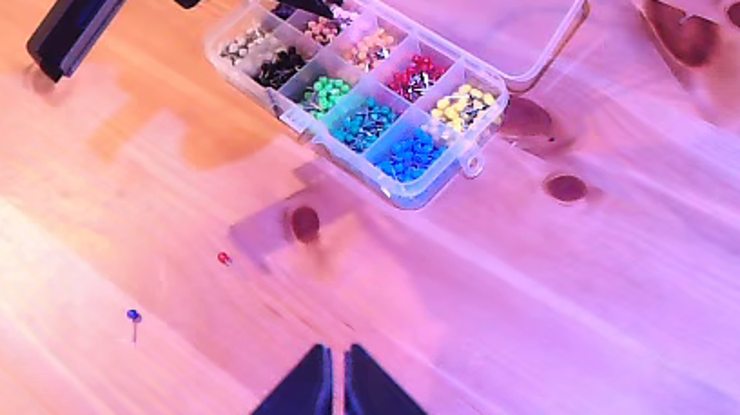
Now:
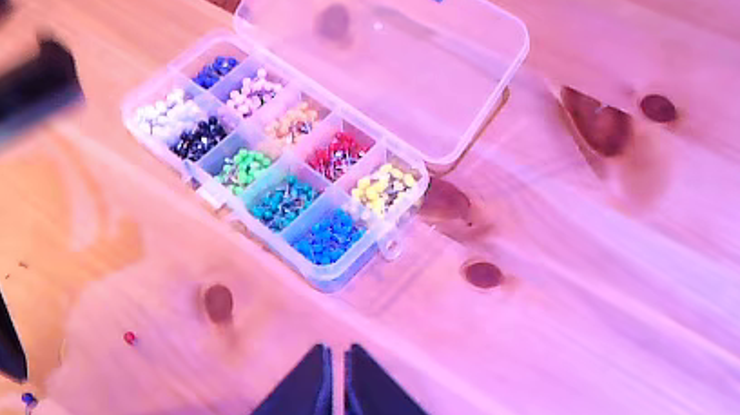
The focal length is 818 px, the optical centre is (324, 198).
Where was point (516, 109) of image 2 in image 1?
[597, 24]
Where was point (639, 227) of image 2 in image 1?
[727, 135]
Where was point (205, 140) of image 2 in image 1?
[285, 69]
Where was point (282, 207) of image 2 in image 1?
[362, 130]
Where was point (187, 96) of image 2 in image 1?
[266, 29]
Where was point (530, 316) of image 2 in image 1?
[615, 226]
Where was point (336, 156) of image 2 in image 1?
[414, 79]
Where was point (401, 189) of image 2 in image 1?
[481, 107]
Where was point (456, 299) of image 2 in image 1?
[539, 212]
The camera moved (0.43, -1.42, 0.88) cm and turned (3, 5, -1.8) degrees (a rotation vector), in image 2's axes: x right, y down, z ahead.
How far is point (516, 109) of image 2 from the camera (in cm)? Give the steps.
Same point in image 1: (597, 24)
Lens distortion: small
With the camera's turn undone = (597, 24) rotated by (-3, -5, 1.8) degrees = (522, 79)
Disparity in y = 79 - 109 = -30 px
Pixels from centre = 79 - 198 = -119 px
Depth = (focal length * move down - pixels from centre * move ahead) / disparity = (818 * (-1.42) - (-119) * 0.88) / (-30) = (-1161.56 - (-104.72)) / (-30) = -1056.84 / (-30) = 35.2 cm
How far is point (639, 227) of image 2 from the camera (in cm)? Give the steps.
Same point in image 1: (727, 135)
Lens distortion: small
With the camera's turn undone = (727, 135) rotated by (-3, -5, 1.8) degrees = (642, 191)
Disparity in y = 191 - 227 = -36 px
Pixels from centre = 191 - 198 = -7 px
Depth = (focal length * move down - pixels from centre * move ahead) / disparity = (818 * (-1.42) - (-7) * 0.88) / (-36) = (-1161.56 - (-6.16)) / (-36) = -1155.4 / (-36) = 32.1 cm
